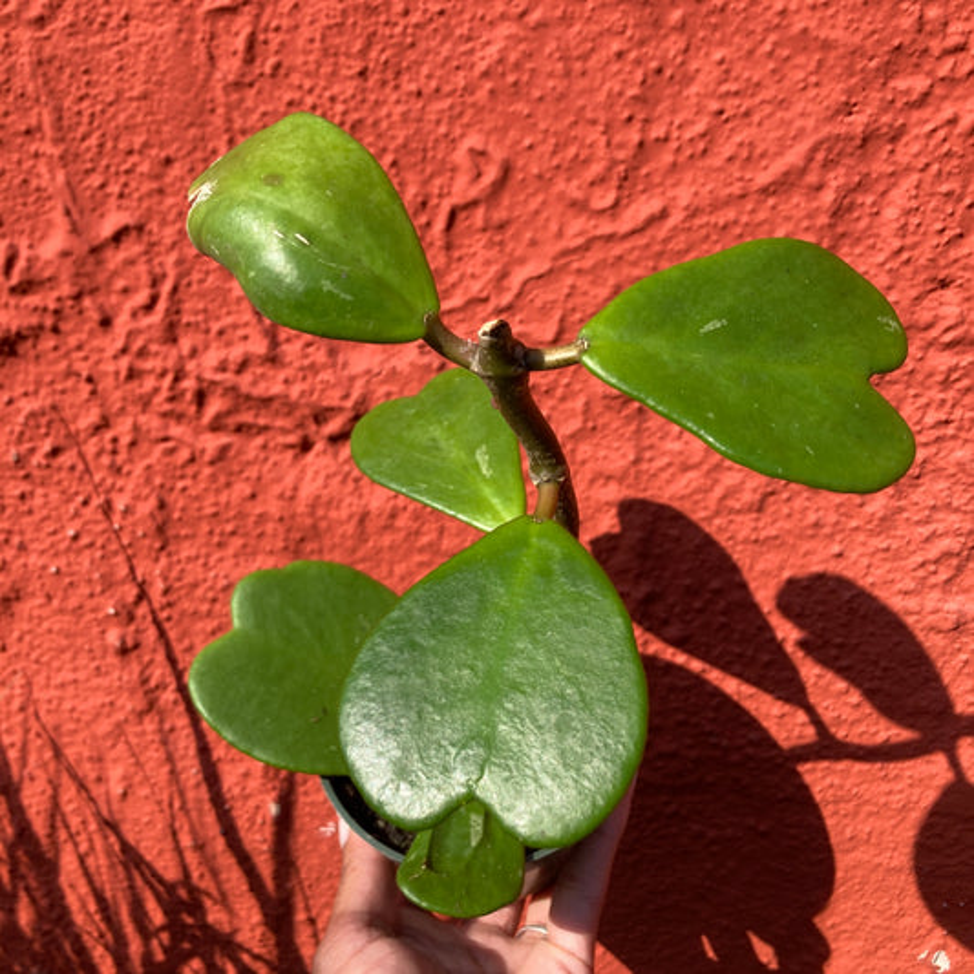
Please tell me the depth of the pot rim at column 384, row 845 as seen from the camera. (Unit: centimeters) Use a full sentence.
Measured from the camera, the pot rim at column 384, row 845 is 62.9cm away.
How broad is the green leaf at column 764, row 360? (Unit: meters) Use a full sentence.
The real-world width of the green leaf at column 764, row 360 is close to 0.076m.
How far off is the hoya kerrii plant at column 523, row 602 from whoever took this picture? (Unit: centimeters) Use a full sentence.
The hoya kerrii plant at column 523, row 602 has a depth from the camera of 50.7cm.
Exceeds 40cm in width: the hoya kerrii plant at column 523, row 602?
Nope
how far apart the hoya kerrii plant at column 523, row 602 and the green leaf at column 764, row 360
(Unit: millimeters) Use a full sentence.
The distance of the hoya kerrii plant at column 523, row 602 from the green leaf at column 764, row 360 is about 114mm.
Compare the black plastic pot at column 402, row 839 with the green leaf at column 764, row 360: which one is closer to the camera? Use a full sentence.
The black plastic pot at column 402, row 839 and the green leaf at column 764, row 360 differ in depth, and the closer of them is the green leaf.
